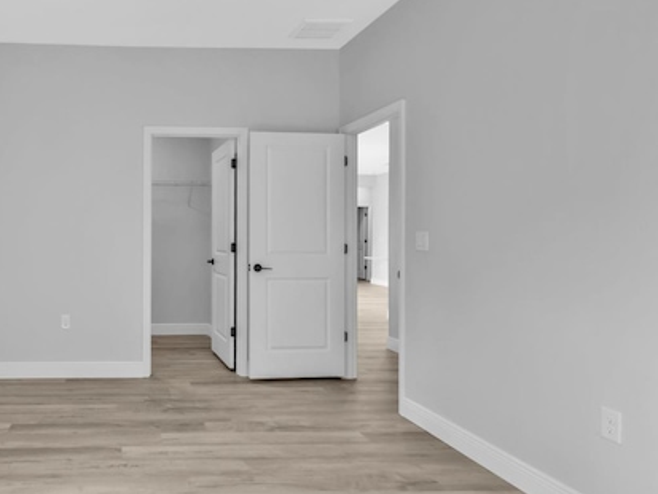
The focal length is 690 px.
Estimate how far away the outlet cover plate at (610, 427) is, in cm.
258.0
